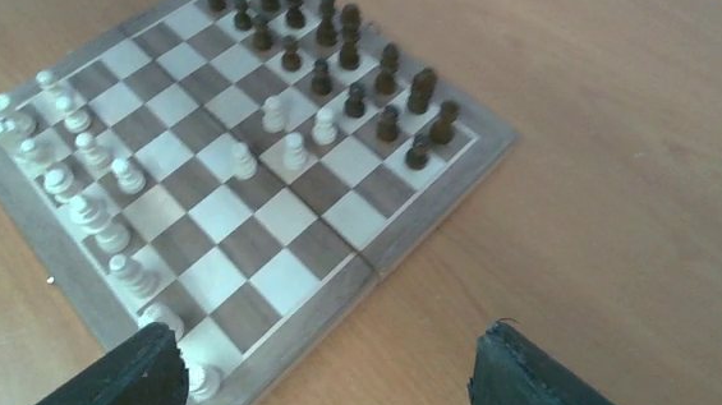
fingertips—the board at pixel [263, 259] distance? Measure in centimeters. Distance is 21.2 centimeters.
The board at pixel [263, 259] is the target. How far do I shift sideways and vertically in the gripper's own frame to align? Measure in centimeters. Move 4.0 centimeters left and 10.7 centimeters down.
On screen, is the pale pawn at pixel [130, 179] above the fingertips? Yes.
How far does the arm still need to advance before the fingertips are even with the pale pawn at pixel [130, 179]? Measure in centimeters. Estimated 21.3 centimeters.
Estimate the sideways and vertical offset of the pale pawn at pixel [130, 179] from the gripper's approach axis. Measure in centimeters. It's 12.8 centimeters left and 7.1 centimeters down.
